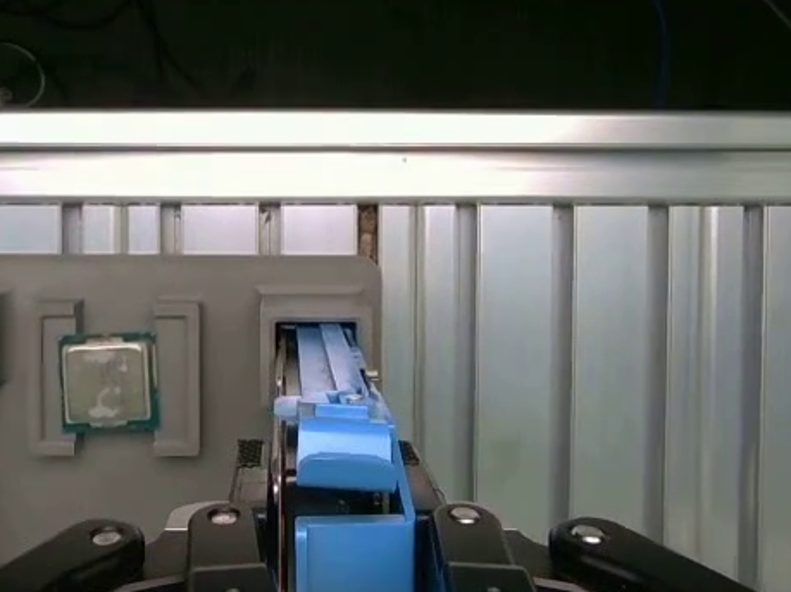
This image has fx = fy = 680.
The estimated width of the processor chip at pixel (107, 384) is 0.036 m.
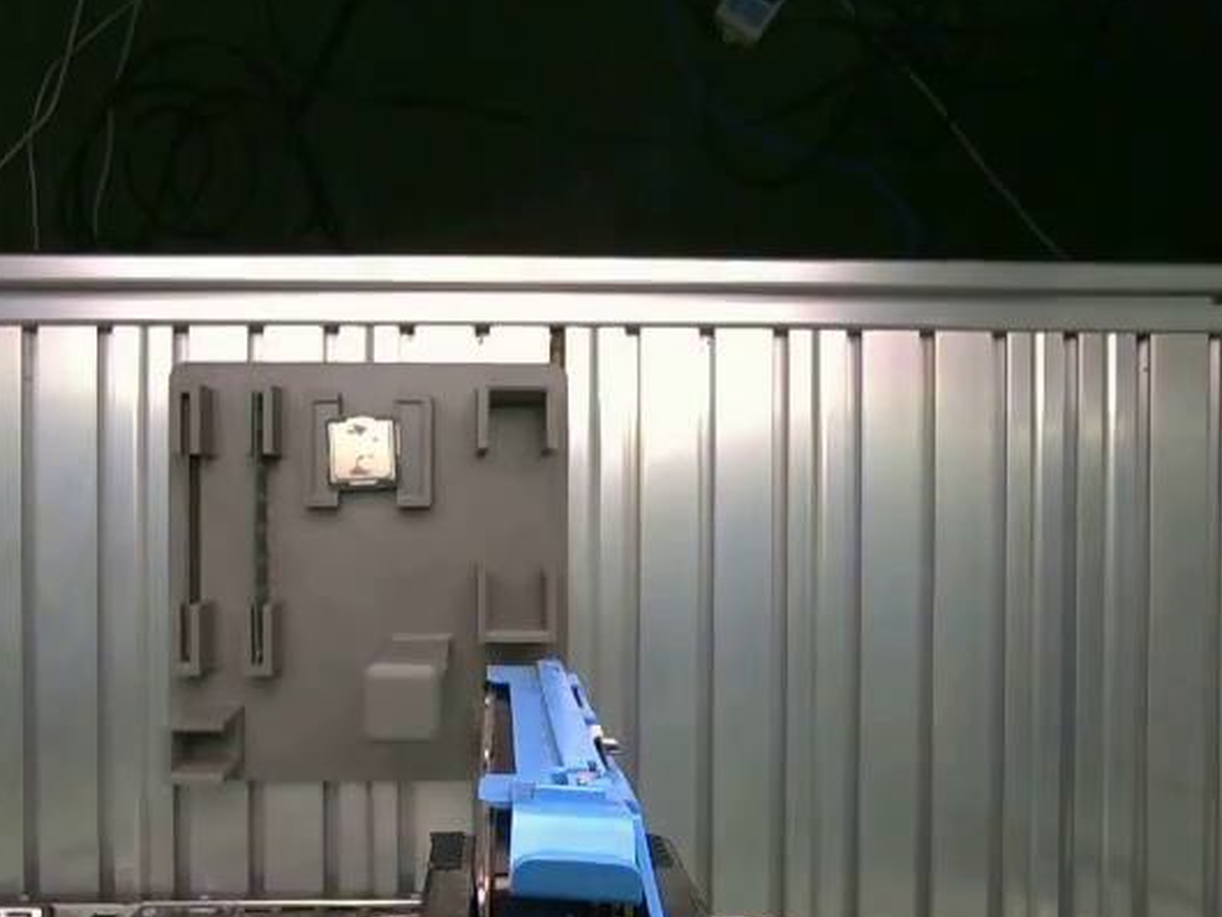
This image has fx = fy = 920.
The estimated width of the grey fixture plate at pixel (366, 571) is 0.202 m.
